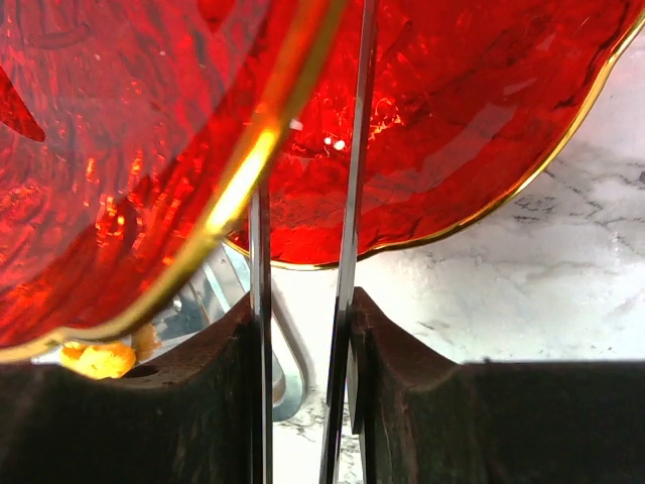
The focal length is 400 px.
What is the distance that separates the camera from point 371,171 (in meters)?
0.177

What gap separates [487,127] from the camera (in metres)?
0.146

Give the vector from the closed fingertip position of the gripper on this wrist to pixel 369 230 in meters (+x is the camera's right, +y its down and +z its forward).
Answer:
(0.025, -0.024, 0.009)

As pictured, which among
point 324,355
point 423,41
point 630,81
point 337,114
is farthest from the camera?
point 324,355

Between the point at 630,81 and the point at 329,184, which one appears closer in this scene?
the point at 630,81

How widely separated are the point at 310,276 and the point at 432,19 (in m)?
0.133

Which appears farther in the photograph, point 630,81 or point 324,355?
point 324,355

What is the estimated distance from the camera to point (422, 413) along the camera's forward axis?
0.156 feet

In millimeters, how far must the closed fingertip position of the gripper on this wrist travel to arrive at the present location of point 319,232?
46

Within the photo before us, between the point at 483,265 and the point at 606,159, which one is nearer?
the point at 606,159

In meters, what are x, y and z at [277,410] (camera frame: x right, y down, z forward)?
(-0.030, 0.108, 0.255)

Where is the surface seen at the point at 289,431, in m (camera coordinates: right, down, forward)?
(-0.023, 0.127, 0.267)

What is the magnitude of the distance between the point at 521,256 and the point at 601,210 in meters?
0.033

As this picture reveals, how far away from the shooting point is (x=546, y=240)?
0.156 metres

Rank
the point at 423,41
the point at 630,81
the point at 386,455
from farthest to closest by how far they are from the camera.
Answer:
1. the point at 423,41
2. the point at 630,81
3. the point at 386,455

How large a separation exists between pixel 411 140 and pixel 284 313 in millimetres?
124

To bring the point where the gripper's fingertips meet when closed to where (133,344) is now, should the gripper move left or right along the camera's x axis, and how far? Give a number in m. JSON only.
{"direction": "left", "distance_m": 0.152}

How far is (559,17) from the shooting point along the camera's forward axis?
0.124 m

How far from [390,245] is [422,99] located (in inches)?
2.42

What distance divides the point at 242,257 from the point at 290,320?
0.153 ft

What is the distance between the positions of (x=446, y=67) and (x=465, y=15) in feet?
0.058

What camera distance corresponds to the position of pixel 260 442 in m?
0.116

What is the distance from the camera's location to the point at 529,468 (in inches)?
1.14

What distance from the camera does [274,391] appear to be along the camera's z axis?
0.255 m

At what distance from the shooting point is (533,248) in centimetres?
16.0

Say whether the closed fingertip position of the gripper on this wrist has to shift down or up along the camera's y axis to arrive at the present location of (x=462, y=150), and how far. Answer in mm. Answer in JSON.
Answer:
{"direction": "up", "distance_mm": 55}

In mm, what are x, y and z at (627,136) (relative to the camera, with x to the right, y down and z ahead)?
(104, -37, 134)
